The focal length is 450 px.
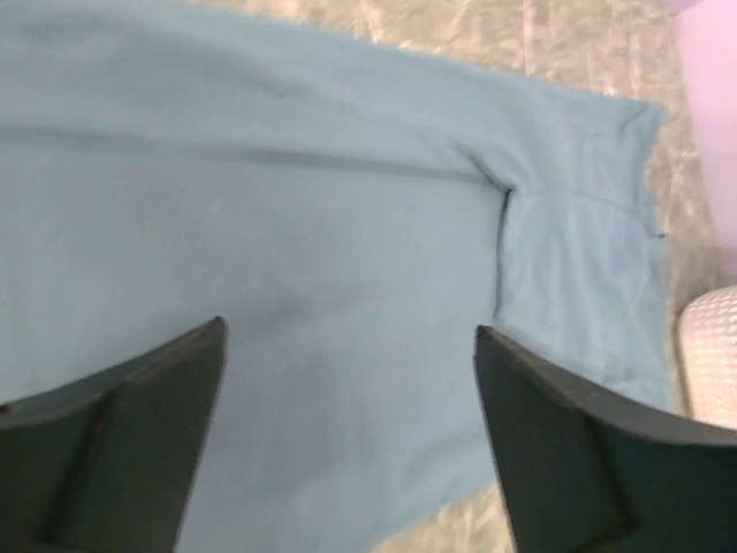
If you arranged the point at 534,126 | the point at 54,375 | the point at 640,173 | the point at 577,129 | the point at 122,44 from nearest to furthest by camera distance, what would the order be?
the point at 54,375
the point at 122,44
the point at 534,126
the point at 577,129
the point at 640,173

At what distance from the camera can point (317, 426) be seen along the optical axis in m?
0.300

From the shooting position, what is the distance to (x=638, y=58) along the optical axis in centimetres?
59.1

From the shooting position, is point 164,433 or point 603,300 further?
point 603,300

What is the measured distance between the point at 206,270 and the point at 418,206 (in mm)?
175

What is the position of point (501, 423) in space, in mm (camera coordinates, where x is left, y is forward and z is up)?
(-37, 124, -40)

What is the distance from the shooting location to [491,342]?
136mm

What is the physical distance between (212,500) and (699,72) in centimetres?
84.2

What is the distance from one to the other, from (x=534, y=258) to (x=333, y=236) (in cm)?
21.7

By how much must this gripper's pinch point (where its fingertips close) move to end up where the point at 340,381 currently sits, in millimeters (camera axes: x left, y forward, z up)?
(12, 163, -53)

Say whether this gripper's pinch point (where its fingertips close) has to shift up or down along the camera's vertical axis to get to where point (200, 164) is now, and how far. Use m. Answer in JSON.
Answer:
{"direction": "up", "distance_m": 0.090}

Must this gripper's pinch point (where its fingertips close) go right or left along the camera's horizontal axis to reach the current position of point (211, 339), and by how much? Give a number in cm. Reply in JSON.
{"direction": "left", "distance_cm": 4.3}

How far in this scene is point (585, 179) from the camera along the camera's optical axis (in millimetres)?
493

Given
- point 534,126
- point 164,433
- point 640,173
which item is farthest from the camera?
point 640,173

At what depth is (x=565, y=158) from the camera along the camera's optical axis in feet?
1.573

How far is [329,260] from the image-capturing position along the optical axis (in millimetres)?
319

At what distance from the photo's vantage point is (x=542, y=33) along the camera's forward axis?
486mm

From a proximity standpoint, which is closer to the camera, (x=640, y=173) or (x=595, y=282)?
(x=595, y=282)

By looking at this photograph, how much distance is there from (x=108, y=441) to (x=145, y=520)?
2.7 cm

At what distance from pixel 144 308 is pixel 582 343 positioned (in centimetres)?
40.4

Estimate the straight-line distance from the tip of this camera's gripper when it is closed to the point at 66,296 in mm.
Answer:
177

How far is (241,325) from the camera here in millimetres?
282

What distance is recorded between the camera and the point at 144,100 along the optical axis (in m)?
0.268

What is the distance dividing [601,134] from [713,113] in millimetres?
288

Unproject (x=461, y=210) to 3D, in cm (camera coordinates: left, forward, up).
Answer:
(-8.2, 39.0, 6.0)

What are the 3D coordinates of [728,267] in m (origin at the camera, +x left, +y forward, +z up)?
(-0.534, 0.658, 0.017)

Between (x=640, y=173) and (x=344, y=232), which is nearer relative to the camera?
(x=344, y=232)
